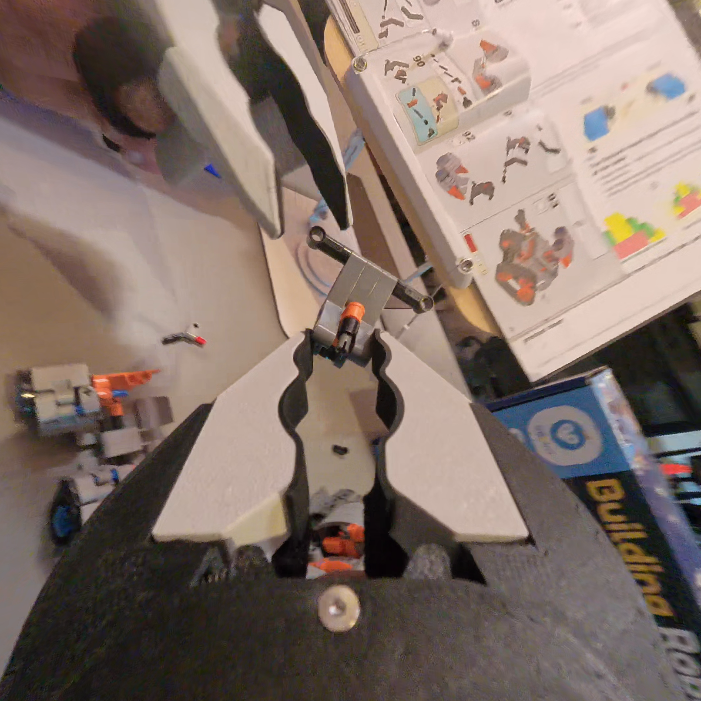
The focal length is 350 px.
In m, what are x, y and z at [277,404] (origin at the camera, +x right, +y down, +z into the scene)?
(-0.019, 0.014, 0.091)

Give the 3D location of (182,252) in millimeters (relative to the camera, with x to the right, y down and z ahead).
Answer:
(-155, -90, 324)

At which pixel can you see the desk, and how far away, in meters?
[60,292], 0.244 meters

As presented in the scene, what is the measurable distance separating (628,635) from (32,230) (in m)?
0.354

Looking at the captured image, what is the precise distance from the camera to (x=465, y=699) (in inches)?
1.58

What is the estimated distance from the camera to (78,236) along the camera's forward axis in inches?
10.48

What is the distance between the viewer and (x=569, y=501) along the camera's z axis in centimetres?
6.9

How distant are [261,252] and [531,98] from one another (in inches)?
11.54

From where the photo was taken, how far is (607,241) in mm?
326

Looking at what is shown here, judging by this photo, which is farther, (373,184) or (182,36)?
(373,184)

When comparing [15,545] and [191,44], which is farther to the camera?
[15,545]

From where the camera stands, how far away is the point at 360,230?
55.8 centimetres

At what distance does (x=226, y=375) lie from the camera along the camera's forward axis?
0.305m

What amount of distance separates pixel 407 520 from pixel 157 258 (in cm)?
31.7

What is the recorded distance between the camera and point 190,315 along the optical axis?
0.305m

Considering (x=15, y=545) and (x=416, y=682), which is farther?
(x=15, y=545)

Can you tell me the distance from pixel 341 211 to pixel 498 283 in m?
0.195

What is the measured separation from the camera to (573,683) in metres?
0.042
